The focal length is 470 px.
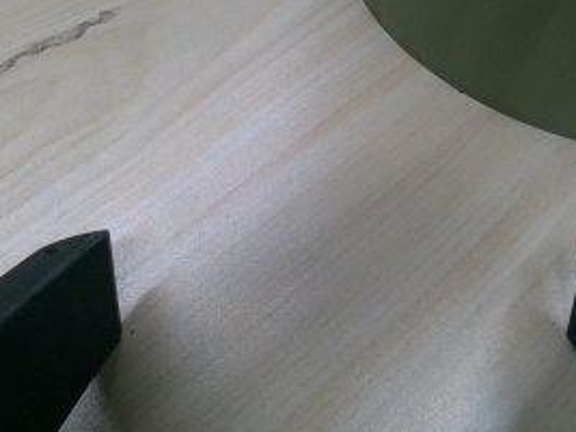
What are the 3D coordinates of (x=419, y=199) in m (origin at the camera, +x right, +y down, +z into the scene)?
(0.032, -0.004, 0.112)

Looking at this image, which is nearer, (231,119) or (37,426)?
(37,426)

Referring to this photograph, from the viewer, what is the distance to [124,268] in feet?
0.349

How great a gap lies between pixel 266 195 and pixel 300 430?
0.053 metres

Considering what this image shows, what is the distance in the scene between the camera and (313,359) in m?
0.096

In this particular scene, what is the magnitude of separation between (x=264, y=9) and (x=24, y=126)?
0.248 ft

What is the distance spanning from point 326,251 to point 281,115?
0.040 meters

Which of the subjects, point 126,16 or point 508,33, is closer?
point 508,33

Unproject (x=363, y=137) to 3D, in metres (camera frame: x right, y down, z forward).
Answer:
(0.020, -0.020, 0.121)

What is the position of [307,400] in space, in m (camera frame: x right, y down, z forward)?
(0.004, 0.037, 0.093)

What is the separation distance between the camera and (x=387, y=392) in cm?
9.3

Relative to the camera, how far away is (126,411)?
9.3cm

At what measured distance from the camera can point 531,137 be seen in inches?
4.71

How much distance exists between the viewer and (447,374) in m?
0.094

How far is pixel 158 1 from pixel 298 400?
12.3 centimetres

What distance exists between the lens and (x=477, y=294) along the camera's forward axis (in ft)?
0.333

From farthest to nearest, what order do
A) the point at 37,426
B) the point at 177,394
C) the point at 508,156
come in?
the point at 508,156 → the point at 177,394 → the point at 37,426

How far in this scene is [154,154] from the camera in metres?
0.120

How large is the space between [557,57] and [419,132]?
1.37 inches

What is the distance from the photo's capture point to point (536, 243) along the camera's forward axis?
0.349ft

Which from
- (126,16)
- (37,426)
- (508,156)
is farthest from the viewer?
(126,16)

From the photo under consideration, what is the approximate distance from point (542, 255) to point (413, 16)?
70 millimetres

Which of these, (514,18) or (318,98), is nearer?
(514,18)
